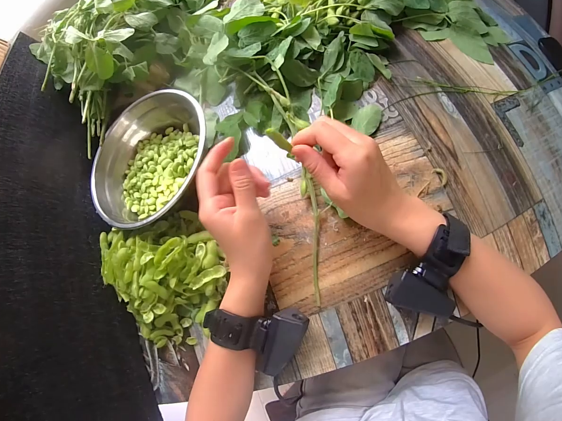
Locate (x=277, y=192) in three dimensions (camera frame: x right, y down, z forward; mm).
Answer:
(-4, -21, 340)

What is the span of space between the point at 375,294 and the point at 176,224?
251 mm

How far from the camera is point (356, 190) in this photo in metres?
0.227

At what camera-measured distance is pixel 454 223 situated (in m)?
0.215

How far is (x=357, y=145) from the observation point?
217 millimetres

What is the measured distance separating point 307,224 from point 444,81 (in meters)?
0.273

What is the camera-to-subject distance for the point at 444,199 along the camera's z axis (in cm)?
28.7

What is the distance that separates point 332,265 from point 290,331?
8.7 centimetres

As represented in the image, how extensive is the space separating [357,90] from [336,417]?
43.7cm

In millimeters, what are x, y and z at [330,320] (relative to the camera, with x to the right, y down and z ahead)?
(55, 115, 288)

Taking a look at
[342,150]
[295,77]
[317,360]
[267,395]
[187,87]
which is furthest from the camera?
[267,395]

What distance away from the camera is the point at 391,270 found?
0.285 m

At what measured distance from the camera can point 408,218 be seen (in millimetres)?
229

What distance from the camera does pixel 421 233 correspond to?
8.90 inches

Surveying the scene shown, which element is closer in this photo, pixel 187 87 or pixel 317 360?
pixel 317 360

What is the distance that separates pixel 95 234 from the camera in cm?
33.6

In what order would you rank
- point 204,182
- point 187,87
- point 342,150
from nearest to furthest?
point 342,150
point 204,182
point 187,87

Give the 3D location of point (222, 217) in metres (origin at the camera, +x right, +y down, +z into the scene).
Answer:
(-0.050, 0.006, 0.241)

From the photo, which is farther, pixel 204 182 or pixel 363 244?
pixel 363 244

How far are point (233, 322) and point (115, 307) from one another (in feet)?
0.614

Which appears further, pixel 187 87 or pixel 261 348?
pixel 187 87

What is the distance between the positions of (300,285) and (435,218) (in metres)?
0.157

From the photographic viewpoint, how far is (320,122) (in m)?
0.227
